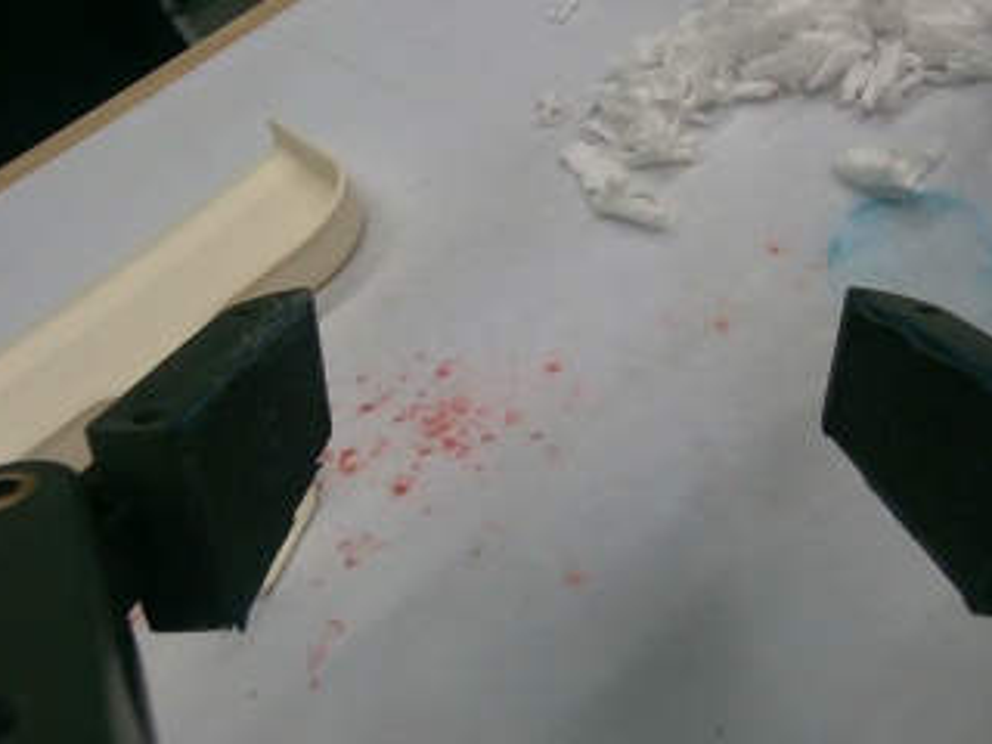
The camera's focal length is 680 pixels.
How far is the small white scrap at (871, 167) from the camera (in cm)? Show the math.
True span: about 2.4 cm
Edges: (835, 162), (924, 176)
Apparent span = sqrt((924 - 835)^2 + (176 - 162)^2) = 90 px
Distance from the camera = focal length * true span / apparent span = 680 * 2.4 / 90 = 18.1 cm
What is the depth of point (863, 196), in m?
0.188
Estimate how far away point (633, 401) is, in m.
0.169
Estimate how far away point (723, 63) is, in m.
0.240
